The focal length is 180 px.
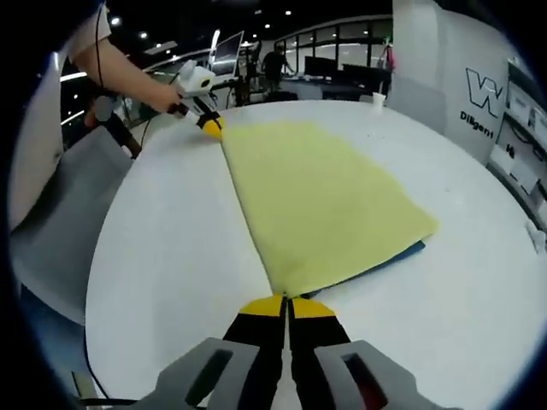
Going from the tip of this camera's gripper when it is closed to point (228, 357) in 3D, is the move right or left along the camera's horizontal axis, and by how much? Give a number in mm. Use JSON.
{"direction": "left", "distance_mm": 31}

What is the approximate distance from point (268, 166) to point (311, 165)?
0.209ft

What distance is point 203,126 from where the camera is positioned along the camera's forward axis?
324 millimetres

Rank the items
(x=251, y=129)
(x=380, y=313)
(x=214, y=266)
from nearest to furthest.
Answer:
(x=380, y=313) → (x=214, y=266) → (x=251, y=129)

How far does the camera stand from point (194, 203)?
0.698 ft

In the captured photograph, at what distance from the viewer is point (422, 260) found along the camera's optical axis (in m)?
0.145

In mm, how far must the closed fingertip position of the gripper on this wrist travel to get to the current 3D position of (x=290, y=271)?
19

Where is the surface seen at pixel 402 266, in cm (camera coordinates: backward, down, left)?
(-14.3, 5.2, -11.6)

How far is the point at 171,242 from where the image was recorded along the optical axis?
16.9cm

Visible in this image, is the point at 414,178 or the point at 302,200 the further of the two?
the point at 414,178

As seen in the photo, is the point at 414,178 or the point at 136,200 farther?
the point at 414,178

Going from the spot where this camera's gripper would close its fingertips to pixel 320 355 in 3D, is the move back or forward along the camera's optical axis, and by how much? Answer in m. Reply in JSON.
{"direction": "back", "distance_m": 0.079}

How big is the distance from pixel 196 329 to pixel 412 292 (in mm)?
187

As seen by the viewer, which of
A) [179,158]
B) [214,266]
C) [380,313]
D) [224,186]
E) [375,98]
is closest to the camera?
[380,313]

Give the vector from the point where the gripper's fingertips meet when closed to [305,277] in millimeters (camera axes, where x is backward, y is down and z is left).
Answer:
(-12, -4, -7)

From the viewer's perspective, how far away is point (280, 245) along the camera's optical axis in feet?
0.533

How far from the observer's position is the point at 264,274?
14.5cm

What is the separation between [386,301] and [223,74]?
979 mm

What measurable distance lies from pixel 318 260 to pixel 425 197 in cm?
21.2

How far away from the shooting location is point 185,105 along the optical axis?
0.972 ft

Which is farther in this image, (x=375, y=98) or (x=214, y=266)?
(x=375, y=98)

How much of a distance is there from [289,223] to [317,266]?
0.181ft

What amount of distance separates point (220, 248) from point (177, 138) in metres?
0.422

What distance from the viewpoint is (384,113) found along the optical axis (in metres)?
0.649

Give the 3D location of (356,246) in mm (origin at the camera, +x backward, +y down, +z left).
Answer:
(-155, 30, -67)

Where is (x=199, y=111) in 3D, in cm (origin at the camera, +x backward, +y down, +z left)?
(-31.5, -22.2, 18.1)

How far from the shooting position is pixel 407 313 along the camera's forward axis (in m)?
0.111
